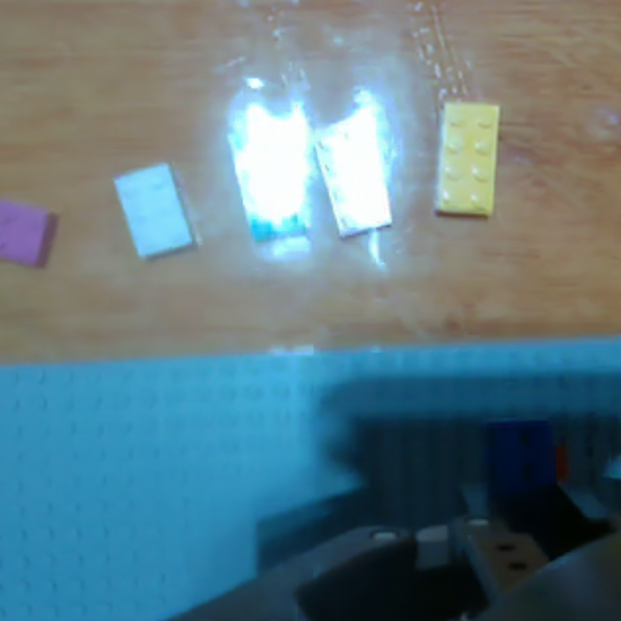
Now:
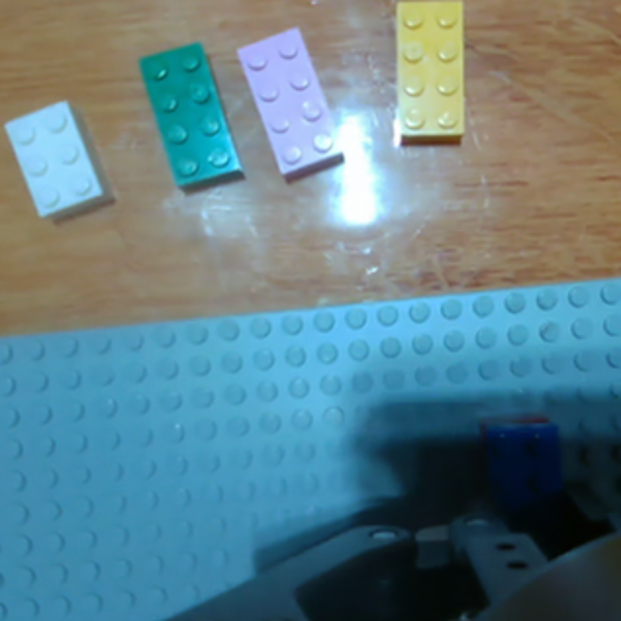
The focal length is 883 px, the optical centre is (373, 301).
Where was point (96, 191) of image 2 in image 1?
[187, 239]
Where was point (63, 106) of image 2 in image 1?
[164, 168]
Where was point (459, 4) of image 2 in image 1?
[496, 109]
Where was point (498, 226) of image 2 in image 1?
[513, 289]
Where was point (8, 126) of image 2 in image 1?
[118, 181]
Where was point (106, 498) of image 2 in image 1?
[175, 492]
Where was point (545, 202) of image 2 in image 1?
[553, 272]
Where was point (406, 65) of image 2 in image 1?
[448, 154]
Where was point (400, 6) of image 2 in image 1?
[447, 106]
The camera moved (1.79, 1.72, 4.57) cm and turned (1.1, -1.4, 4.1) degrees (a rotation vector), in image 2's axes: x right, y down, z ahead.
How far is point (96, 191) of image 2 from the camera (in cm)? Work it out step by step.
Same point in image 1: (187, 239)
Lens distortion: small
Corrected for the turn = (187, 239) rotated by (-1.1, 1.4, -4.1) degrees = (206, 269)
Parallax in x = 206 − 96 = 110 px
Pixels from centre = 206 − 373 = -167 px
Depth = (focal length × move right − pixels from centre × move ahead) ÷ parallax = (883 × 1.79 − (-167) × 4.57) ÷ 110 = (1580.57 − (-763.19)) ÷ 110 = 2343.76 ÷ 110 = 21.3 cm
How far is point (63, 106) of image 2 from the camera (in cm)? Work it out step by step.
Same point in image 1: (164, 168)
Lens distortion: small
Corrected for the turn = (164, 168) rotated by (-1.1, 1.4, -4.1) degrees = (179, 200)
Parallax in x = 179 − 63 = 116 px
Pixels from centre = 179 − 373 = -194 px
Depth = (focal length × move right − pixels from centre × move ahead) ÷ parallax = (883 × 1.79 − (-194) × 4.57) ÷ 116 = (1580.57 − (-886.58)) ÷ 116 = 2467.15 ÷ 116 = 21.3 cm
